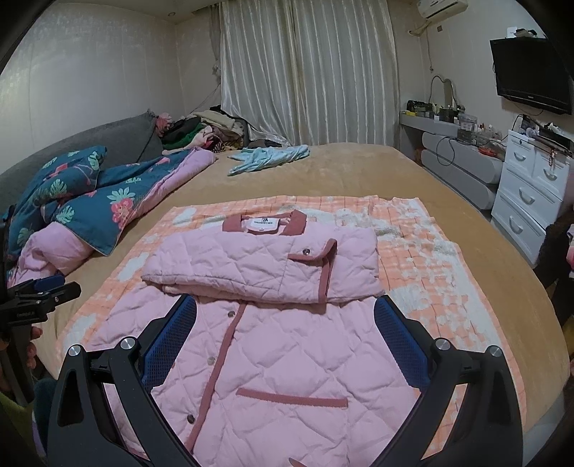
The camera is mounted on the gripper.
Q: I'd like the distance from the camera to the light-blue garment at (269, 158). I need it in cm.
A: 120.7 cm.
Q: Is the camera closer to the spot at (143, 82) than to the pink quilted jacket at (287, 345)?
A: No.
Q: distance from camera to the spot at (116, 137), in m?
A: Maybe 1.364 m.
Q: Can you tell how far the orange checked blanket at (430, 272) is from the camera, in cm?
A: About 40.3 cm.
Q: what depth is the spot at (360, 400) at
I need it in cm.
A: The spot at (360, 400) sits about 20.6 cm away.
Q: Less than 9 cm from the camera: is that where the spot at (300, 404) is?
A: No.
